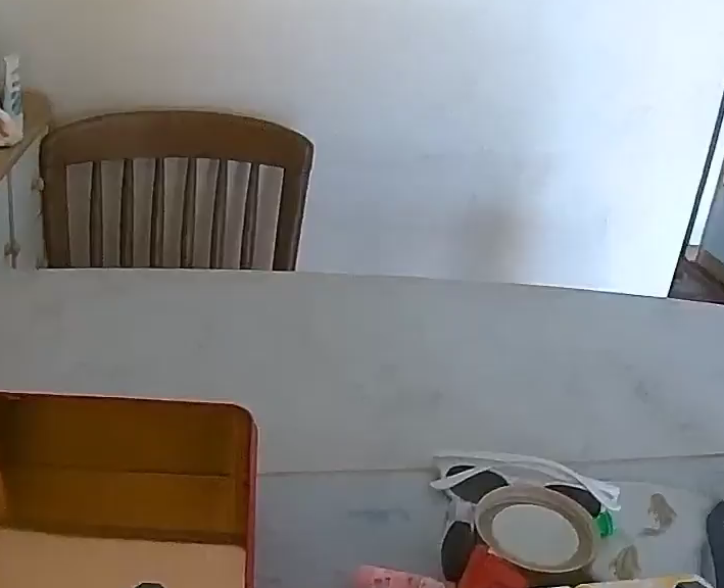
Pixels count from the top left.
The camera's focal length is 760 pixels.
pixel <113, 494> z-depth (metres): 0.43
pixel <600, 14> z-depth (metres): 1.33
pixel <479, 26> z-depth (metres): 1.30
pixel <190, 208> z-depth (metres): 1.29
